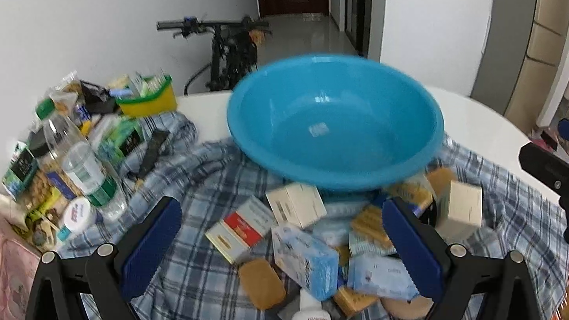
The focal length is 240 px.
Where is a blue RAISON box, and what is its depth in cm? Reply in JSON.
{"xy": [307, 261], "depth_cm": 20.4}
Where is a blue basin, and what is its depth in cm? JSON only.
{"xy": [325, 120], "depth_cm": 47.7}
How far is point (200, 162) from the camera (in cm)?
36.2
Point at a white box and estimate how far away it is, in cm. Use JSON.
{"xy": [296, 204], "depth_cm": 26.4}
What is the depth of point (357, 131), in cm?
44.7
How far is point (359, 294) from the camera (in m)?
0.20
